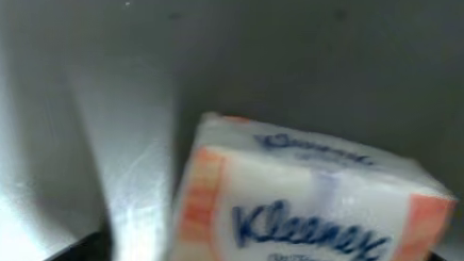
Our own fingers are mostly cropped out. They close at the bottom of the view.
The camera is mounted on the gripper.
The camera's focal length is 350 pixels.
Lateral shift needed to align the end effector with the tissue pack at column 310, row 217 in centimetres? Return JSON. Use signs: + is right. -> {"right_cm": 1.3}
